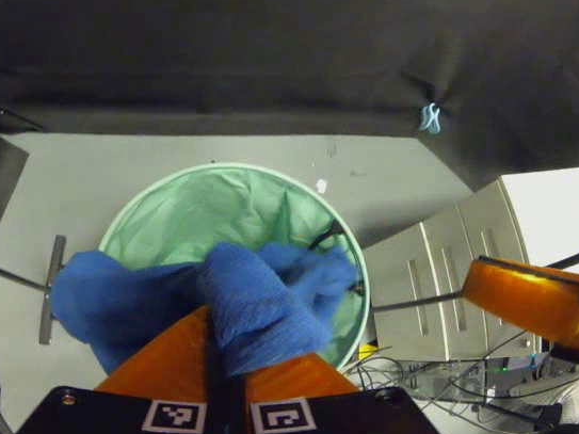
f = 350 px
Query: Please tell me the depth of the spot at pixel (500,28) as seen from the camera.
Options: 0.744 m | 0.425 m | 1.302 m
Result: 0.744 m
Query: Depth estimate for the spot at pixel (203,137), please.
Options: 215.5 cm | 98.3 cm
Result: 98.3 cm
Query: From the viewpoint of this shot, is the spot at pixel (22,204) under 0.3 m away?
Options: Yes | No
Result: No
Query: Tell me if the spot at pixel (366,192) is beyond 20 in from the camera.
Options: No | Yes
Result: Yes
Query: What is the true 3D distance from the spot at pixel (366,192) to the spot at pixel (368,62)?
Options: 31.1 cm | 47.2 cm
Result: 47.2 cm
